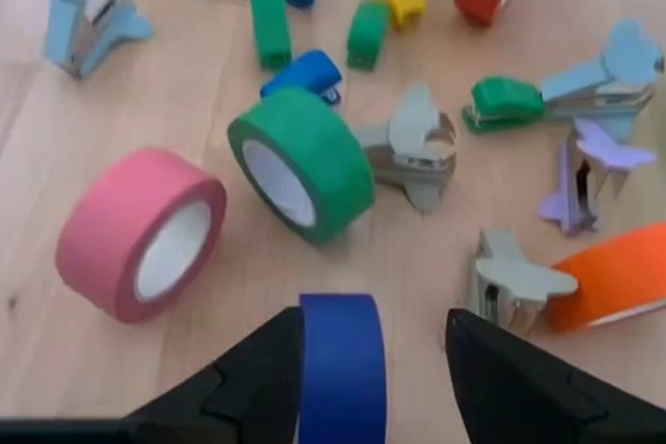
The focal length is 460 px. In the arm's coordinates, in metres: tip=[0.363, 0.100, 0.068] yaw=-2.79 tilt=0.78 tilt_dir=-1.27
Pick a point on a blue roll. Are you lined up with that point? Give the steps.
Blue roll: at (344, 370)
Spot straight below the gripper: (368, 354)
Gap right in the picture ≈ -0.007 m
Gap up in the picture ≈ -0.005 m
Picture right, in the arm's axes = (cos(yaw), sin(yaw)) = (cos(-2.79), sin(-2.79)) = (-0.939, -0.344)
Picture up, in the arm's axes = (-sin(yaw), cos(yaw)) = (0.344, -0.939)
Move = gap right · picture right + gap up · picture up = -0.007 · (-0.939, -0.344) + (-0.005) · (0.344, -0.939) = (0.005, 0.007) m
Target = tip + move = (0.363, 0.100) + (0.005, 0.007) = (0.368, 0.107) m
Length of the move = √(0.005² + 0.007²) = 0.009 m
Lined up (within 0.02 m)? 0.009 < 0.02, so yes
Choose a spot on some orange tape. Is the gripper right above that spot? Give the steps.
Orange tape: at (663, 264)
Spot straight below the gripper: (368, 354)
Gap right in the picture ≈ 0.100 m
Gap up in the picture ≈ 0.032 m
Picture right, in the arm's axes = (cos(yaw), sin(yaw)) = (cos(-2.79), sin(-2.79)) = (-0.939, -0.344)
Picture up, in the arm's axes = (-sin(yaw), cos(yaw)) = (0.344, -0.939)
Move = gap right · picture right + gap up · picture up = 0.100 · (-0.939, -0.344) + 0.032 · (0.344, -0.939) = (-0.083, -0.064) m
Target = tip + move = (0.363, 0.100) + (-0.083, -0.064) = (0.280, 0.036) m
Length of the move = √((-0.083)² + (-0.064)²) = 0.105 m
Lined up (within 0.02 m)? 0.105 ≥ 0.02, so no
